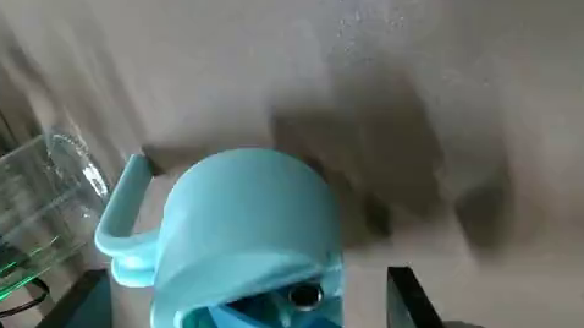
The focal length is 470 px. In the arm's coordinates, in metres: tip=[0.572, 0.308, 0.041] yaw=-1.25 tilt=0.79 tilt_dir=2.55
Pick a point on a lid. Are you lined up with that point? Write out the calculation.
Lid: at (247, 271)
Going straight down, the gripper lands at: (251, 273)
Offset right in the picture ~ 0.011 m
Offset up in the picture ~ 0.022 m
Picture right, in the arm's axes = (cos(yaw), sin(yaw)) = (cos(-1.25), sin(-1.25)) = (0.315, -0.949)
Picture up, in the arm's axes = (-sin(yaw), cos(yaw)) = (0.949, 0.315)
Move = offset right * picture right + offset up * picture up = 0.011 * (0.315, -0.949) + 0.022 * (0.949, 0.315) = (0.024, -0.004) m
Target = tip + move = (0.572, 0.308) + (0.024, -0.004) = (0.596, 0.304) m
Distance to move = sqrt(0.024**2 + (-0.004)**2) = 0.024 m
Lined up (within 0.02 m)? 0.024 >= 0.02, so no
